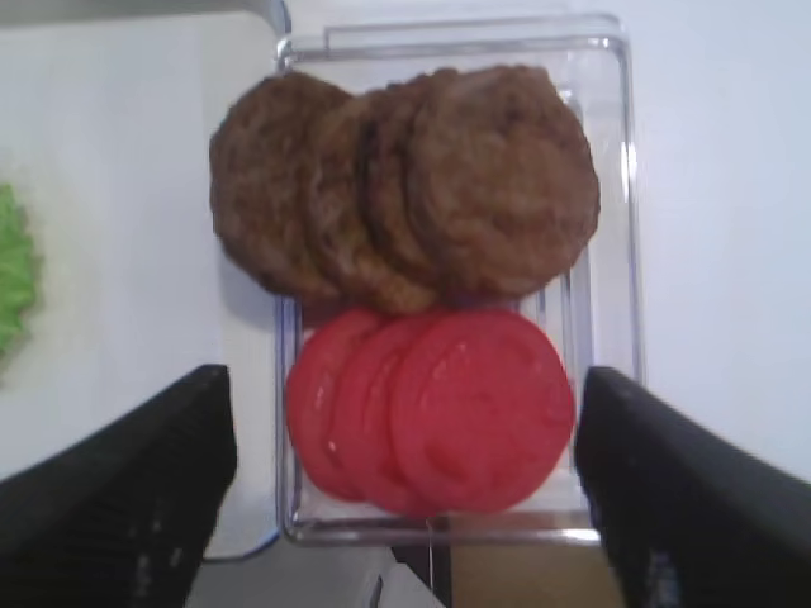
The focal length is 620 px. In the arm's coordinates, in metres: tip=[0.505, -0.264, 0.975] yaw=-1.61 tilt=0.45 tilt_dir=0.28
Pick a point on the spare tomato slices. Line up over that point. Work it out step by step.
Spare tomato slices: at (437, 405)
Going straight down, the gripper lands at: (448, 365)
Offset right in the image ≈ -0.003 m
Offset up in the image ≈ -0.014 m
Image right, in the arm's axes = (cos(yaw), sin(yaw)) = (cos(-1.61), sin(-1.61)) = (-0.039, -0.999)
Image up, in the arm's axes = (-sin(yaw), cos(yaw)) = (0.999, -0.039)
Move = offset right · image right + offset up · image up = -0.003 · (-0.039, -0.999) + (-0.014) · (0.999, -0.039) = (-0.014, 0.004) m
Target = tip + move = (0.505, -0.264) + (-0.014, 0.004) = (0.491, -0.260) m
Distance to move = √((-0.014)² + 0.004²) = 0.015 m
Lined up already (within 0.02 m)? 0.015 < 0.02, so yes
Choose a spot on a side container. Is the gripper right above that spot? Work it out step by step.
Side container: at (608, 191)
Going straight down, the gripper lands at: (448, 365)
Offset right in the image ≈ 0.066 m
Offset up in the image ≈ 0.073 m
Image right, in the arm's axes = (cos(yaw), sin(yaw)) = (cos(-1.61), sin(-1.61)) = (-0.039, -0.999)
Image up, in the arm's axes = (-sin(yaw), cos(yaw)) = (0.999, -0.039)
Move = offset right · image right + offset up · image up = 0.066 · (-0.039, -0.999) + 0.073 · (0.999, -0.039) = (0.070, -0.069) m
Target = tip + move = (0.505, -0.264) + (0.070, -0.069) = (0.575, -0.333) m
Distance to move = √(0.070² + (-0.069)²) = 0.098 m
Lined up (within 0.02 m)? 0.098 ≥ 0.02, so no
